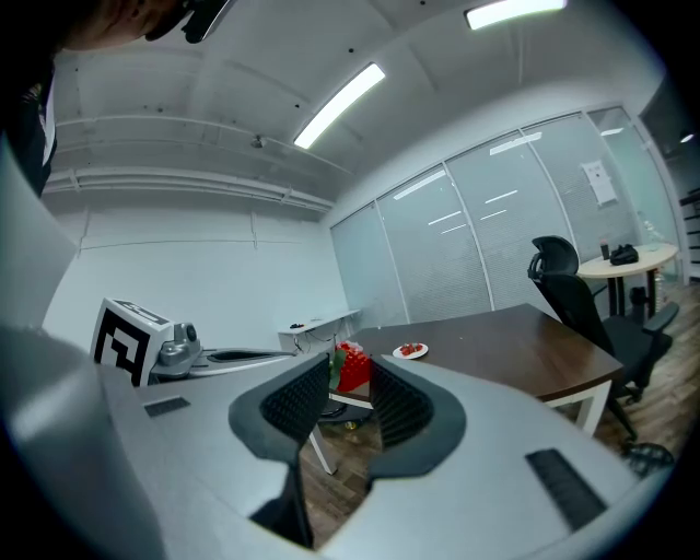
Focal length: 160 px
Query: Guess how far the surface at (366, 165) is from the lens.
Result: The surface at (366, 165) sits about 2.45 m away.
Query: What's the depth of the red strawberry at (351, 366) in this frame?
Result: Roughly 0.11 m.
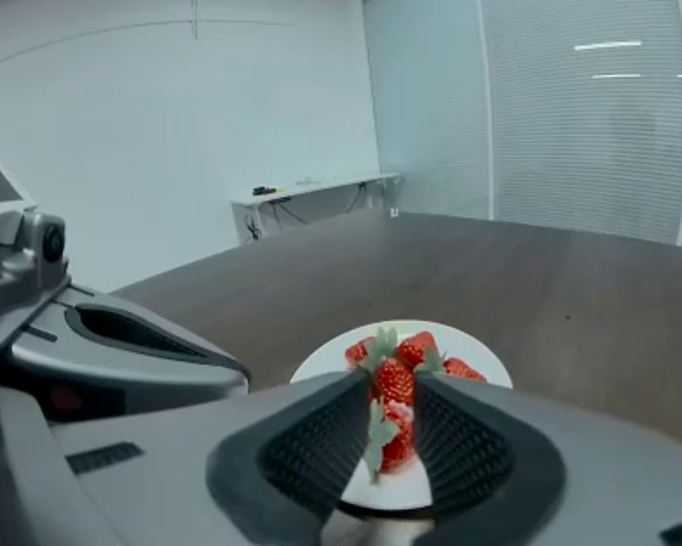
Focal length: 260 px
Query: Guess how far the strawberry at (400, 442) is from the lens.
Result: The strawberry at (400, 442) sits about 0.13 m away.
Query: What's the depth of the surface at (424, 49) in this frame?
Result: Roughly 1.39 m.
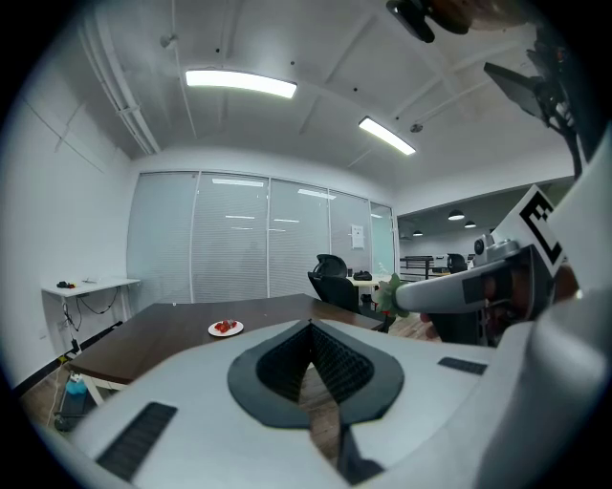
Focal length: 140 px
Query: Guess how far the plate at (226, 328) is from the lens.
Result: The plate at (226, 328) sits about 0.52 m away.
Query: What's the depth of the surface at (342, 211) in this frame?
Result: Roughly 2.67 m.
